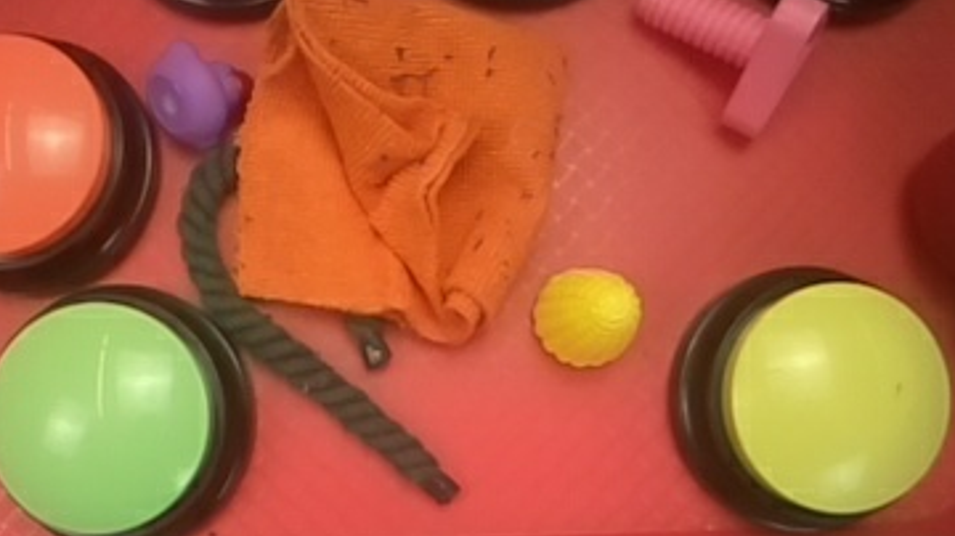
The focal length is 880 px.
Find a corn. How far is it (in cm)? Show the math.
Pixel: (587, 317)
Edge pixels: (534, 318), (640, 318)
Span in pixels = 640 − 534 = 106 px
Real span ≈ 3.4 cm
Distance from the camera = focal length × real span / span in pixels = 880 × 3.4 / 106 = 28.2 cm
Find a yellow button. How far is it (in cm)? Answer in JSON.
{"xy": [831, 399], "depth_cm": 26.0}
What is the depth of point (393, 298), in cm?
27.8
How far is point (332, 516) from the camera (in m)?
0.295
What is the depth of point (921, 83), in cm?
30.2
